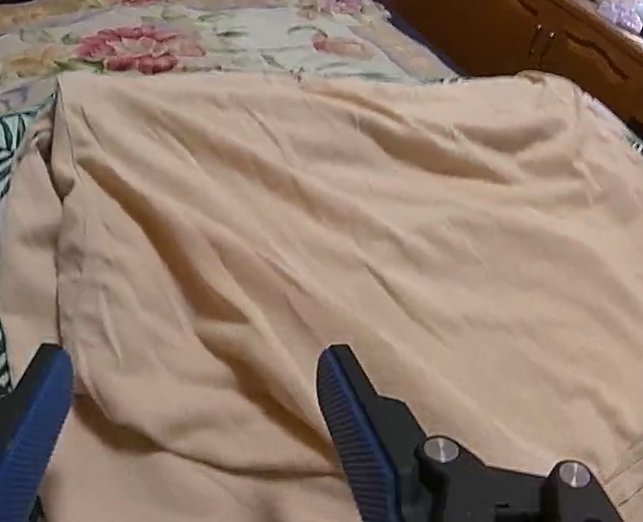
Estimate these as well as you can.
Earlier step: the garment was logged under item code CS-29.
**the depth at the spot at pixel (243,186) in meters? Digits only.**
0.23

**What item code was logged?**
CS-29

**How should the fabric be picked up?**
Pinch an edge or fold and lift gently.

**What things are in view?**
A beige cloth, floral bedding, brown wooden furniture and black and blue gripper fingers are in view.

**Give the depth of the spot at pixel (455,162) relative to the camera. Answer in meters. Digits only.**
0.28

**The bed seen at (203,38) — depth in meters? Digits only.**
0.95

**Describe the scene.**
A wrinkled beige cloth is spread over a bed with floral bedding. Two dark gripper fingers with blue ridged pads reach in from the bottom of the view. Part of a brown wooden piece of furniture is visible at the top right.

